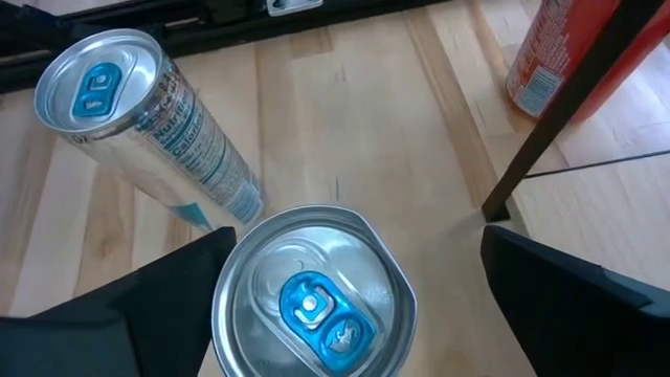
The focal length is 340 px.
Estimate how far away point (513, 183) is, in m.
0.176
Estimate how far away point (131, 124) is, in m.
0.128
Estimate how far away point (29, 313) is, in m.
0.235
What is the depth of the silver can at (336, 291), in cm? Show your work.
Actual size ≈ 5.2 cm
Opposite edges: (215, 291), (411, 291)
Size in pixels = 411 − 215 = 196 px
Depth = focal length × actual size / size in pixels = 340 × 5.2 / 196 = 9.0 cm
